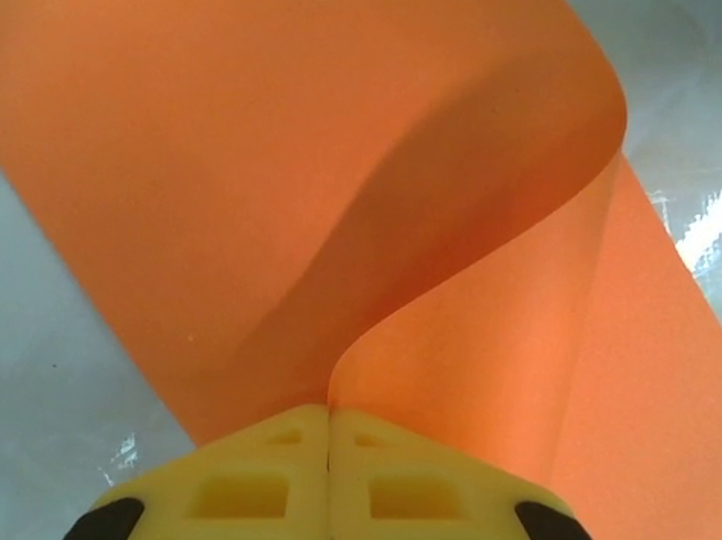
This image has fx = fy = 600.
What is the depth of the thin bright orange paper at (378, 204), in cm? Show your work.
True size ≈ 9.8 cm
Opposite edges: (139, 365), (600, 55)
Size in the image = sqrt((600 - 139)^2 + (365 - 55)^2) = 556 px
Depth = focal length * true size / size in the image = 600 * 9.8 / 556 = 10.6 cm
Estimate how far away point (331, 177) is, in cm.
10.5
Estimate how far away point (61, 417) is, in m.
0.10
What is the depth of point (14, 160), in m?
0.10
